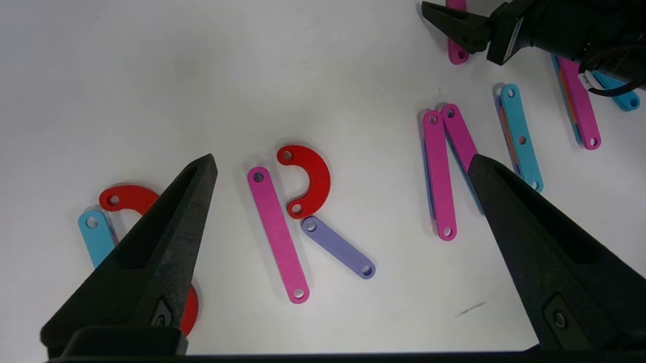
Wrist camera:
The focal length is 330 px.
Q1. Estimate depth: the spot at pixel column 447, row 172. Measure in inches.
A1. Maybe 12.7 in.

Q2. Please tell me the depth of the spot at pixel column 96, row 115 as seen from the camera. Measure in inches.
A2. About 10.8 in from the camera.

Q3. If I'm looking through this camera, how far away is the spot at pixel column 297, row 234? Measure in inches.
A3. The depth is 12.1 in.

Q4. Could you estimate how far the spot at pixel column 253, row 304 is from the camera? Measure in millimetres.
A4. Close to 302 mm.

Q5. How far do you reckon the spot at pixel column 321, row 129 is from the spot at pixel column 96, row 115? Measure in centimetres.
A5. Around 19.5 cm.

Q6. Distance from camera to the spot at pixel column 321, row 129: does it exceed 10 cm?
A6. yes

